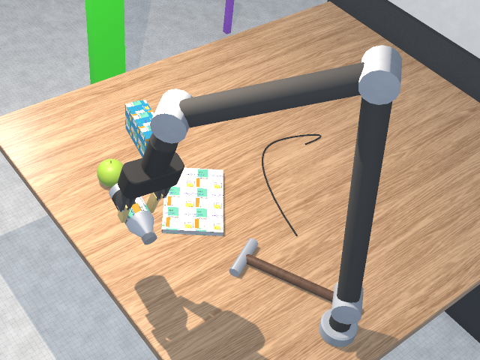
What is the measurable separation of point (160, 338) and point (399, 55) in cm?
81.4

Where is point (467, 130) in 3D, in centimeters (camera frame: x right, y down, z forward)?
(71.6, -15.4, 213.6)

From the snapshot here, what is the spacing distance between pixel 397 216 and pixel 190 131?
25.30 inches

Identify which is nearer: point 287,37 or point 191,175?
point 191,175

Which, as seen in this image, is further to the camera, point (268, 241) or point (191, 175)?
point (191, 175)

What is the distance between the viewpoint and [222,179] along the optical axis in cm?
184.9

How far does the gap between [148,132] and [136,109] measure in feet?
0.331

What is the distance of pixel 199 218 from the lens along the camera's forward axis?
5.709ft

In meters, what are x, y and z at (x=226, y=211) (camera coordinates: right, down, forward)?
(-0.035, 0.084, 1.787)

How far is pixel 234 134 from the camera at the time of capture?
2.009 metres

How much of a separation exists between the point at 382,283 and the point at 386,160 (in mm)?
458

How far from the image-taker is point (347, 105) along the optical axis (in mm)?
2166

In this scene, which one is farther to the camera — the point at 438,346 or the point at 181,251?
the point at 438,346

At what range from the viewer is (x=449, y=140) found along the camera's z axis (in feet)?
6.865

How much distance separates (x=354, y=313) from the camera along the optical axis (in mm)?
1443

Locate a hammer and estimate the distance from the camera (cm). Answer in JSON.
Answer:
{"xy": [275, 271], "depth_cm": 163.5}

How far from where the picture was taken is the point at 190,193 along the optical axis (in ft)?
5.908

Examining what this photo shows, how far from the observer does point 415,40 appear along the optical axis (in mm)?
2360
